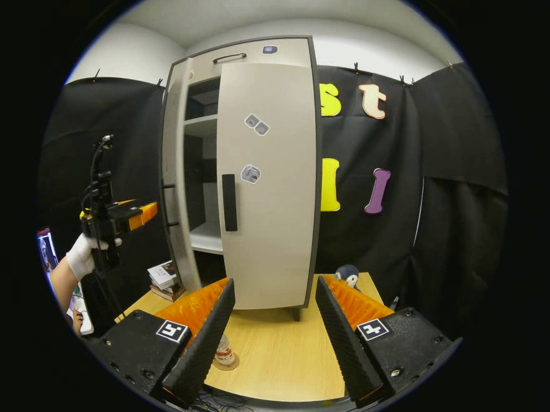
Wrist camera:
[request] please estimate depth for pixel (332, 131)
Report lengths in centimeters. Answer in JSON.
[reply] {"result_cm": 93.7}
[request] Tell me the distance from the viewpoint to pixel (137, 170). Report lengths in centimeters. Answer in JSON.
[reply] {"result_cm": 88.6}
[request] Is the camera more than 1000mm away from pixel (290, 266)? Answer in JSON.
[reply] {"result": false}
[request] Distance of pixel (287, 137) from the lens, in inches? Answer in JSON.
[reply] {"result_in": 17.5}
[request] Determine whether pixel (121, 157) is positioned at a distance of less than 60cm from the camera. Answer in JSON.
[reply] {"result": false}
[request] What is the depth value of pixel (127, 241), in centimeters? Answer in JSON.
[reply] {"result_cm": 83.5}
